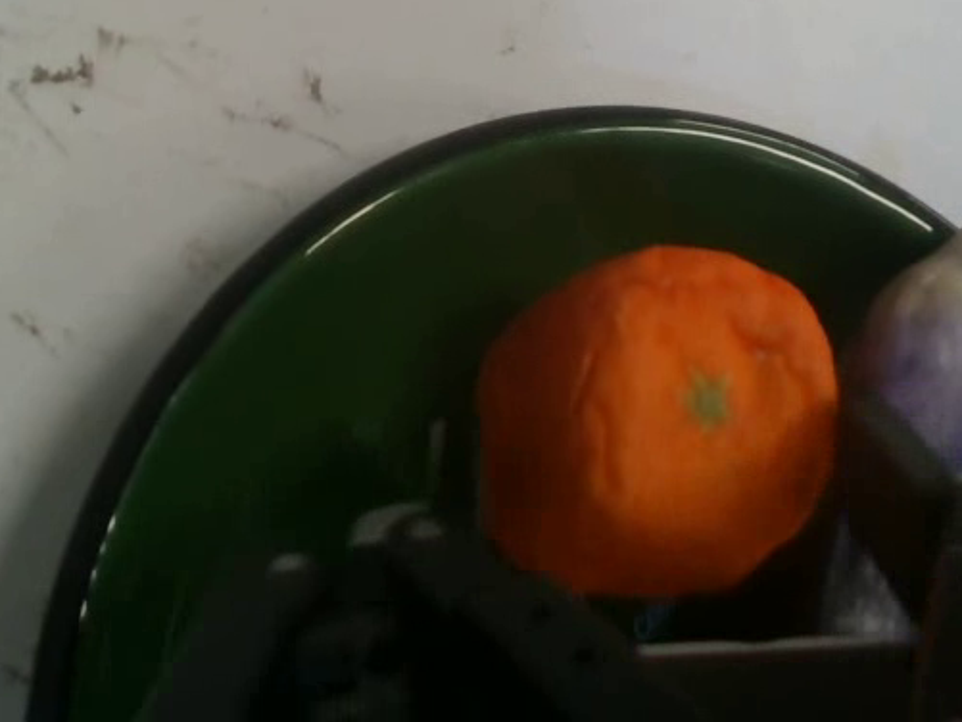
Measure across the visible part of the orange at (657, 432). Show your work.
Actual size: about 6.2 cm
Opposite edges: (657, 246), (657, 598)
Apparent size = 598 - 246 = 352 px
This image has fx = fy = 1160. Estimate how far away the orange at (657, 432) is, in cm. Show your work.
Depth = focal length * actual size / apparent size = 1160 * 6.2 / 352 = 20.4 cm
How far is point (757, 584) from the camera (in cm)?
21.6
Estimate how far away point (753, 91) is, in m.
0.28
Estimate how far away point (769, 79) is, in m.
0.28
